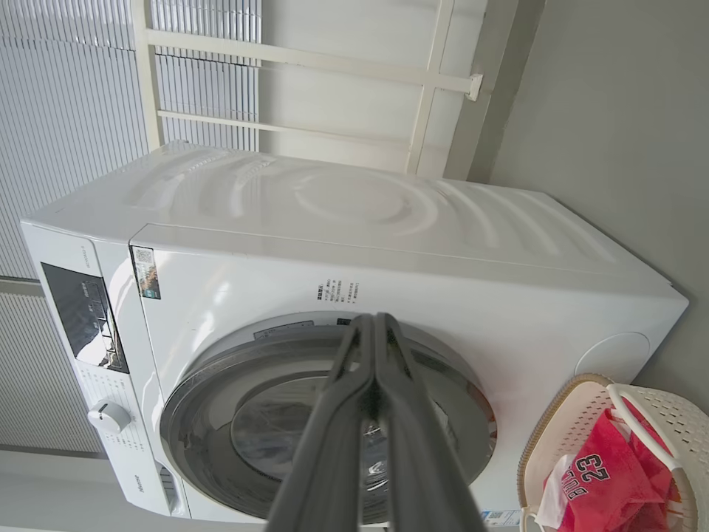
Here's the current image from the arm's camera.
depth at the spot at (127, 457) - 0.583 m.
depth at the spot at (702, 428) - 0.377 m.
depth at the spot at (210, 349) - 0.464 m.
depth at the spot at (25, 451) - 1.944 m.
